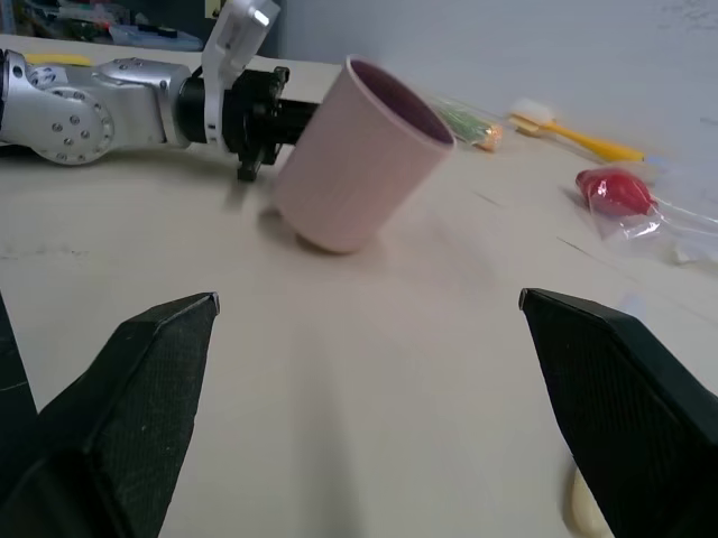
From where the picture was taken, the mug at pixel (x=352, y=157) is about 9.7 inches away.
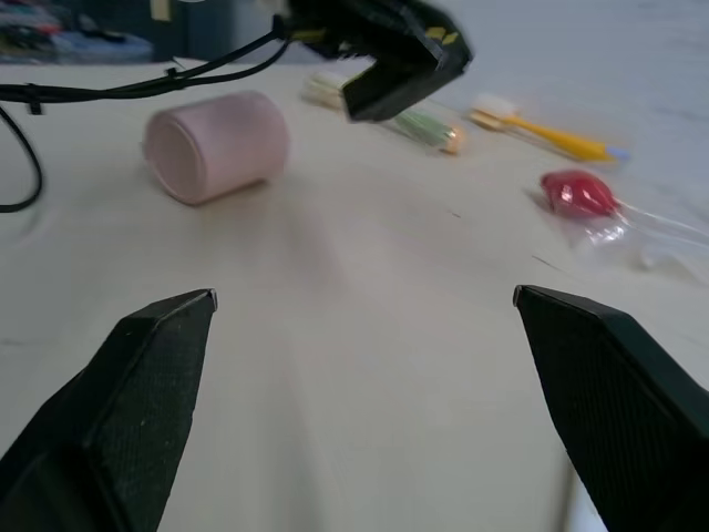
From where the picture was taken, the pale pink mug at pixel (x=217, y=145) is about 13.3 inches away.
